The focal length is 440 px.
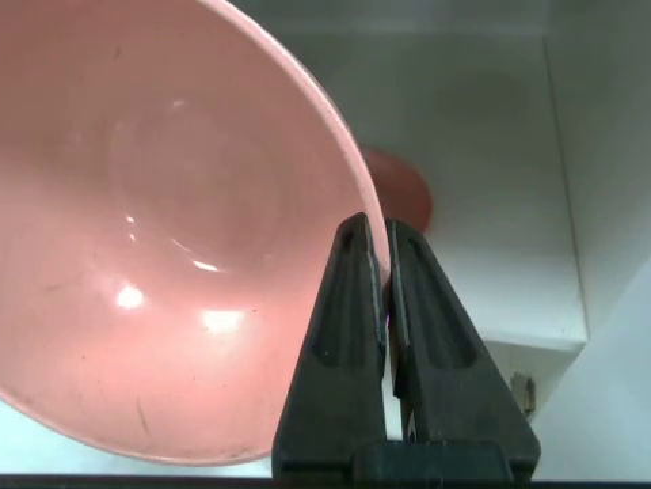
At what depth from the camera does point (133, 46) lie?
0.13m

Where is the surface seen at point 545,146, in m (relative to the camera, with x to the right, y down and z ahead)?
(0.268, -0.119, 0.527)

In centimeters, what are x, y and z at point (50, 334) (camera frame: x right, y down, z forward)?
(-9.3, 3.1, 15.6)

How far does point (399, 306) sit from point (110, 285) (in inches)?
4.83

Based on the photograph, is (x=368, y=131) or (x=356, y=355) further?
(x=368, y=131)

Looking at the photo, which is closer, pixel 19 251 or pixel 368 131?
pixel 19 251

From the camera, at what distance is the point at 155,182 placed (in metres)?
0.16

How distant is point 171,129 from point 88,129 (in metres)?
0.03

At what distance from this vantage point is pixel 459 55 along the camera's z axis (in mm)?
672

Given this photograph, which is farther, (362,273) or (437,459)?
(362,273)

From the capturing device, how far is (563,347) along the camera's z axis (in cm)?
35.8

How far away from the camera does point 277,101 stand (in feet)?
0.41

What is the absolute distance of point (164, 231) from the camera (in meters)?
0.17

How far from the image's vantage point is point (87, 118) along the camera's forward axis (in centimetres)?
14.9

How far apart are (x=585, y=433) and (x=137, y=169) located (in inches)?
14.31

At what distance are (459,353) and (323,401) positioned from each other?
0.03 metres

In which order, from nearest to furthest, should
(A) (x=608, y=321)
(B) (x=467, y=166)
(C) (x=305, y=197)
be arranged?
(C) (x=305, y=197) → (A) (x=608, y=321) → (B) (x=467, y=166)

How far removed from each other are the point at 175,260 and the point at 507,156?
46.0cm

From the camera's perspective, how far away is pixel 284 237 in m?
0.15

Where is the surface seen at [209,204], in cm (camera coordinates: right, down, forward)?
(-4.1, -1.4, 16.2)

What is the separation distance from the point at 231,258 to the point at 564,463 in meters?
0.36

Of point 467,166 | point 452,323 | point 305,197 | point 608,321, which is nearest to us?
point 452,323

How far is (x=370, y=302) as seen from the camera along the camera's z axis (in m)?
0.09
